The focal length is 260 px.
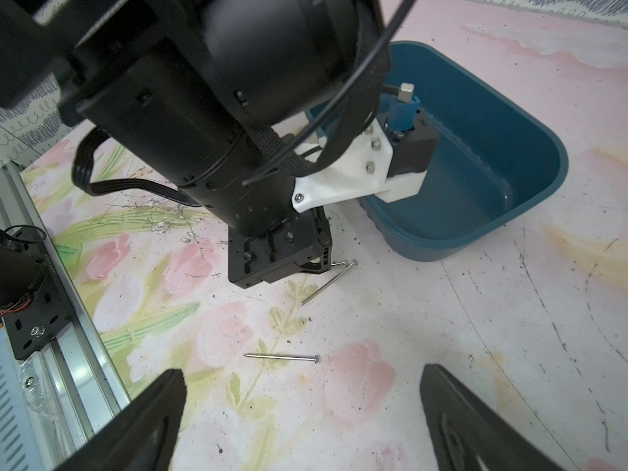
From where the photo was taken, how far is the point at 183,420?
0.247 meters

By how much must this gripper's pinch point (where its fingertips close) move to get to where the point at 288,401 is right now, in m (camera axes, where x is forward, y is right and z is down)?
(0.145, -0.019, 0.091)

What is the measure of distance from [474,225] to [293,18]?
0.270 m

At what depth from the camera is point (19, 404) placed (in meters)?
0.274

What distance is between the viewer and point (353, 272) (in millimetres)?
284

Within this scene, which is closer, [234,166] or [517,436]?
[517,436]

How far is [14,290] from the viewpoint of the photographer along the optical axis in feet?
1.013

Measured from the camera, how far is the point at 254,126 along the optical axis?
0.368 ft

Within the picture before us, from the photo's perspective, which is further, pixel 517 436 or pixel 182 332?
pixel 182 332

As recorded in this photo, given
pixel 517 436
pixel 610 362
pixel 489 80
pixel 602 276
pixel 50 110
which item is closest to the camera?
pixel 517 436

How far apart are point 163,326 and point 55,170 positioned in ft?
1.283

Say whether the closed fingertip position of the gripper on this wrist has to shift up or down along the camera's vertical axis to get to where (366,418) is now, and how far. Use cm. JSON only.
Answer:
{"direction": "down", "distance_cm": 9.5}

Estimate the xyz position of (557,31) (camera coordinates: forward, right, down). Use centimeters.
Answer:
(38.4, 34.1, -26.7)

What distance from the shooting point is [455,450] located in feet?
0.270

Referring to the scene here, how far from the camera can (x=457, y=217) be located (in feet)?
0.957

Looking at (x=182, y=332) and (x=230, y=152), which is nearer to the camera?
(x=230, y=152)

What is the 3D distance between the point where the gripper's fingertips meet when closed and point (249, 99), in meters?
0.100

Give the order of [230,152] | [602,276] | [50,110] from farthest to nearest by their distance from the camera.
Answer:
[50,110], [602,276], [230,152]

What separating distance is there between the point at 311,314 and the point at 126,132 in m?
0.217

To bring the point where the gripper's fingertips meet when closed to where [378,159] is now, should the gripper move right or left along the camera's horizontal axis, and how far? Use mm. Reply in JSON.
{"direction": "right", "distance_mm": 43}

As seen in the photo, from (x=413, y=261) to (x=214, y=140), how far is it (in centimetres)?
22.8

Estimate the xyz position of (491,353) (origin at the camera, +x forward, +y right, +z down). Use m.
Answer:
(0.235, 0.150, 0.094)

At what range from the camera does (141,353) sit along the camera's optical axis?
28.1cm

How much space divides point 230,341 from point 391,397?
0.160 m

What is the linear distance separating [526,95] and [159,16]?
0.426m

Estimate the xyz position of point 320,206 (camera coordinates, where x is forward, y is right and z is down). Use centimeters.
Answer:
(17.0, 0.4, -1.7)

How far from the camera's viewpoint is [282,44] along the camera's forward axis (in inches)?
3.52
